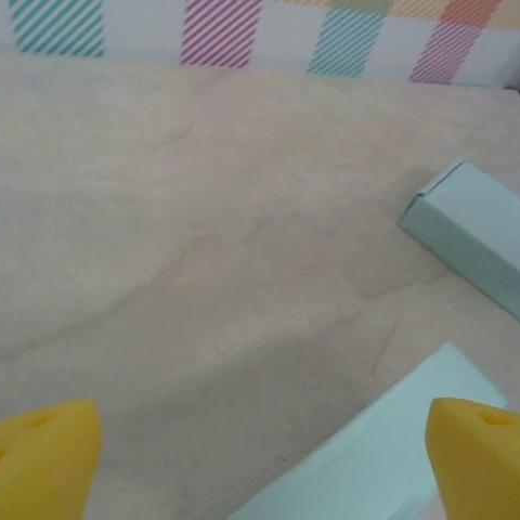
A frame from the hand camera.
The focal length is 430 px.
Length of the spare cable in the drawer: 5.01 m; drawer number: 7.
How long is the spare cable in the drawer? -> 5.01 m.
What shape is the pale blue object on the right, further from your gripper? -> It's a long rectangular box.
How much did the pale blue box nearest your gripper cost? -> I can't tell its price from the photo.
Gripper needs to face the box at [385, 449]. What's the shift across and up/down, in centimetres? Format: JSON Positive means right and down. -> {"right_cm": 5.2, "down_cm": 7.5}
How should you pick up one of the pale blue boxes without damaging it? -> Close the gripper gently on its two long sides so it isn't crushed.
